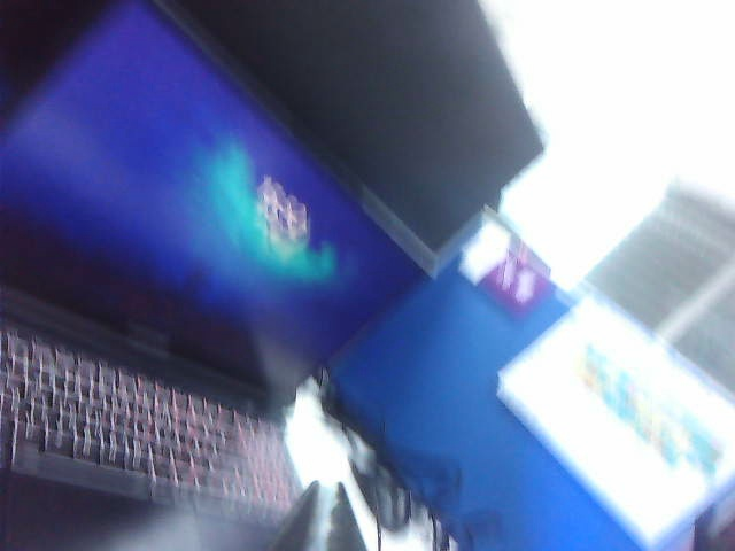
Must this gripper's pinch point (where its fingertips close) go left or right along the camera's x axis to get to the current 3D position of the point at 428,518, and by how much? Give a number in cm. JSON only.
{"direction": "right", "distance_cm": 7.9}

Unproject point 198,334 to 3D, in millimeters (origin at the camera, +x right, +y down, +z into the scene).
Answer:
(-173, 56, 506)

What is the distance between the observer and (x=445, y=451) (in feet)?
2.59

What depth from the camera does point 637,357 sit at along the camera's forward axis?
710mm

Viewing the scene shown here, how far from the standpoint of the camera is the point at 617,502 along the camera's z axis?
656mm

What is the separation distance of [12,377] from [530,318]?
66.9cm

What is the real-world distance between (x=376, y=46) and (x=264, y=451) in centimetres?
40.4

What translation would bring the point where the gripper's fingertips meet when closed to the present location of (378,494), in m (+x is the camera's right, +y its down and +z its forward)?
(0.011, 0.209, 0.499)

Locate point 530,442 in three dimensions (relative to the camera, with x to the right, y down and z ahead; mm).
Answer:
(214, 232, 733)

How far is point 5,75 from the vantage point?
36.0 centimetres

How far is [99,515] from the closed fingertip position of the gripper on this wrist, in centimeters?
26.0

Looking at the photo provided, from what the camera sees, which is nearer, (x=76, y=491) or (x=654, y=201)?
(x=76, y=491)

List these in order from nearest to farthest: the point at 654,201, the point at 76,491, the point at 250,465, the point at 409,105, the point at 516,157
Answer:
the point at 76,491 < the point at 250,465 < the point at 409,105 < the point at 516,157 < the point at 654,201

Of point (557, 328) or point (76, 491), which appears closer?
point (76, 491)

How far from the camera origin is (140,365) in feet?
1.41

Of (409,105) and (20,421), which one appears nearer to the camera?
(20,421)

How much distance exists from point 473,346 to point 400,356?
0.447 ft

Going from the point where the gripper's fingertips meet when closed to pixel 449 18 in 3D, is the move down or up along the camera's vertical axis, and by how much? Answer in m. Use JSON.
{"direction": "up", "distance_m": 0.306}

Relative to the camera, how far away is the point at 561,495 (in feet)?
2.25

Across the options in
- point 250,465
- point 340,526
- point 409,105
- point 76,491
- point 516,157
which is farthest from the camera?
point 516,157

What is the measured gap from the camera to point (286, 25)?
0.47 meters

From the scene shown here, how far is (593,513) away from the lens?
2.169 feet

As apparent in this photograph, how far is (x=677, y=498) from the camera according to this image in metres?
0.62

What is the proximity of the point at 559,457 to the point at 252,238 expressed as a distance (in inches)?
20.21

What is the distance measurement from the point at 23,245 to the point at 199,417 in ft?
0.61

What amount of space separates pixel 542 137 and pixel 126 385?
1.985 feet

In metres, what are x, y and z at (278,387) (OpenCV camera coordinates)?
(-0.115, 0.129, 0.609)
